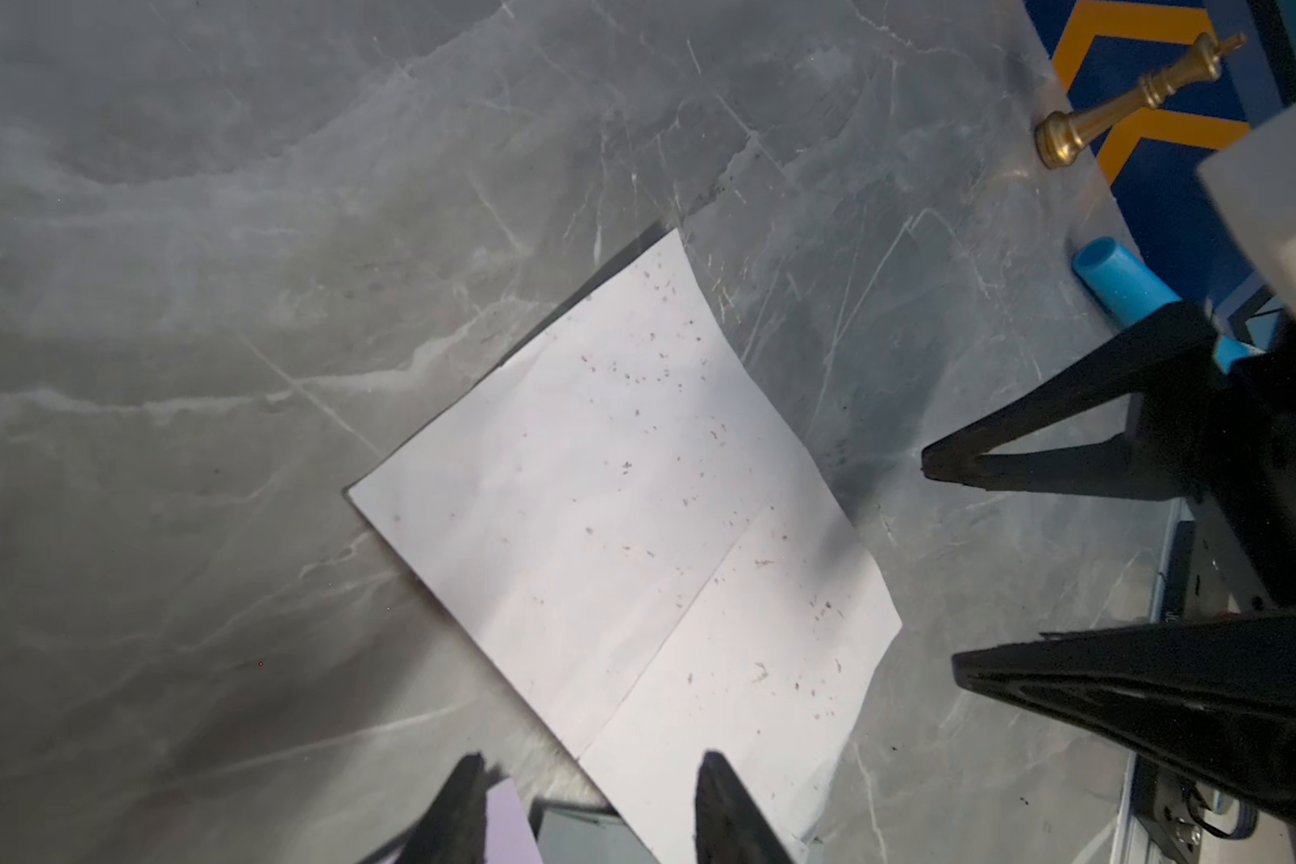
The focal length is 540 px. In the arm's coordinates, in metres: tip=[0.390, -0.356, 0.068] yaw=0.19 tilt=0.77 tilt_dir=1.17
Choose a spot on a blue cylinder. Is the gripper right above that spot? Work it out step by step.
Blue cylinder: pixel (1131, 290)
Spot straight below the gripper: (507, 715)
Offset right in the image ≈ 0.377 m
Offset up in the image ≈ 0.182 m
Image right, in the arm's axes = (cos(yaw), sin(yaw)) = (cos(0.19), sin(0.19)) = (0.982, 0.189)
Image up, in the arm's axes = (-sin(yaw), cos(yaw)) = (-0.189, 0.982)
Move = offset right × image right + offset up × image up = 0.377 × (0.982, 0.189) + 0.182 × (-0.189, 0.982) = (0.336, 0.250) m
New position = tip + move = (0.390, -0.356) + (0.336, 0.250) = (0.726, -0.106) m
Distance to move = √(0.336² + 0.250²) = 0.419 m
Lined up (within 0.02 m)? 0.419 ≥ 0.02, so no
